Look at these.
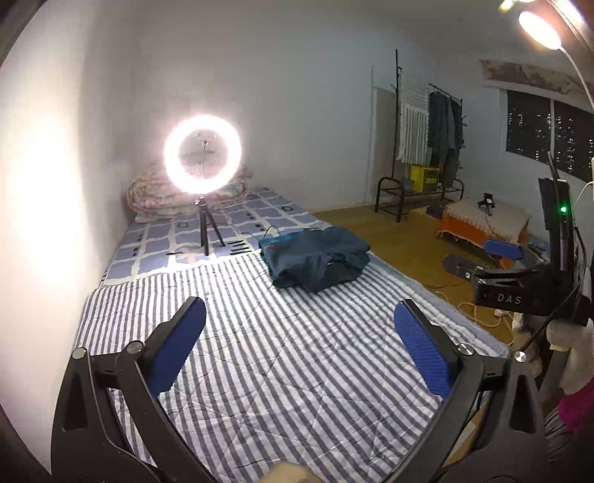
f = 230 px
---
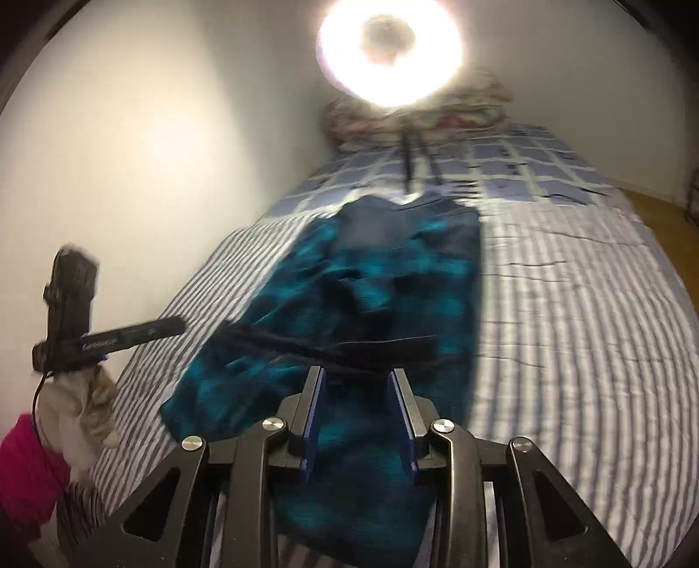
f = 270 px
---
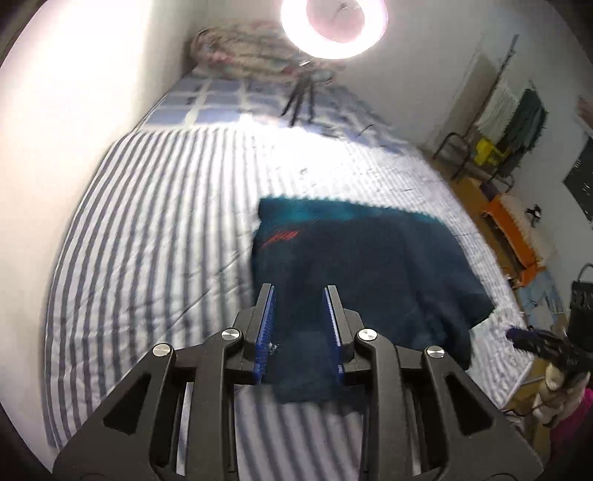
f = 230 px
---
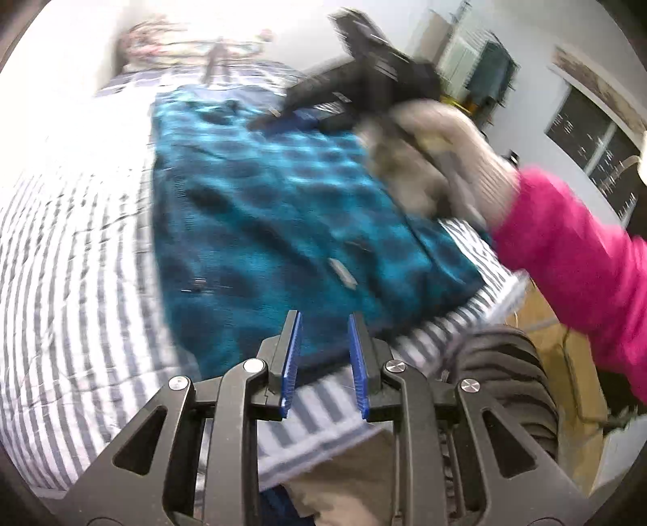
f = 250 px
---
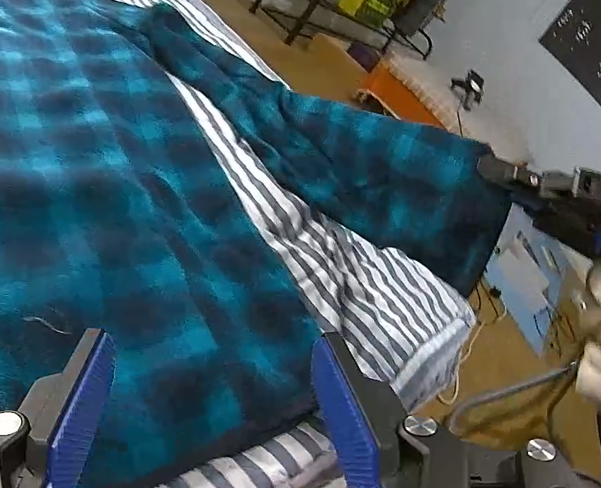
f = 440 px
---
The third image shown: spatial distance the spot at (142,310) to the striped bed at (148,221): 0.125 m
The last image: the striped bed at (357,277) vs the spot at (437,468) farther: the striped bed at (357,277)
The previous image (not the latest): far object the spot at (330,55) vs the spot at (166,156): the spot at (330,55)
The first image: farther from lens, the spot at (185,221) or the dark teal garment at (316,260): the spot at (185,221)
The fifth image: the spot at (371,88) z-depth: 1.735 m
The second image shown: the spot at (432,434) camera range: 0.074 m
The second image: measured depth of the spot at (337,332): 0.268 m
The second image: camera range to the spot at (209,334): 0.354 m
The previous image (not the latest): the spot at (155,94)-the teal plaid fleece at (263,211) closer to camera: the teal plaid fleece at (263,211)
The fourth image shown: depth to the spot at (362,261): 0.231 m
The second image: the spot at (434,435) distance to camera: 0.073 m
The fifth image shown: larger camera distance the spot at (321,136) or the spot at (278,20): the spot at (278,20)
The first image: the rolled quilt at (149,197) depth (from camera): 0.973 m
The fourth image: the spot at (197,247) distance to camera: 0.175 m
